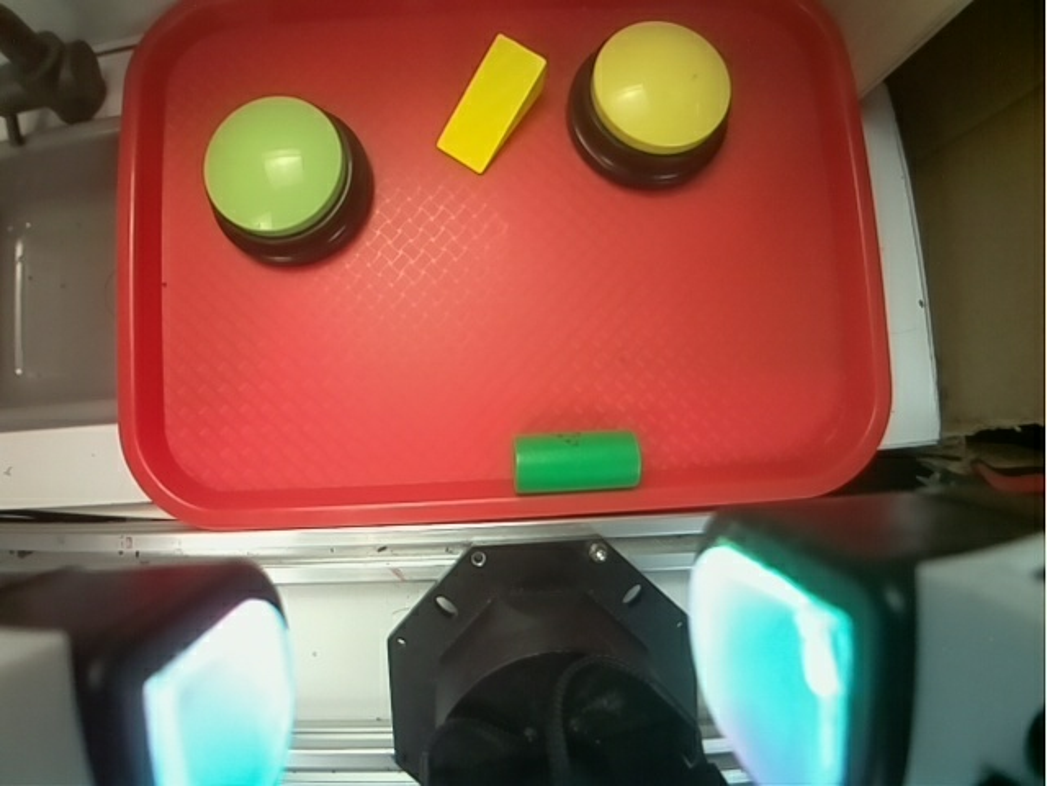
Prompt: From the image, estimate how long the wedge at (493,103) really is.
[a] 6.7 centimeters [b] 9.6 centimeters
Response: a

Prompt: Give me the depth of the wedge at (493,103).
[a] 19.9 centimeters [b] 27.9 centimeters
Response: b

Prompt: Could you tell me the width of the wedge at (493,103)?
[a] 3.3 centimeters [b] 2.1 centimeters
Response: a

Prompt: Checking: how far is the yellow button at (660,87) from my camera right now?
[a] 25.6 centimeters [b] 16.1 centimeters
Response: a

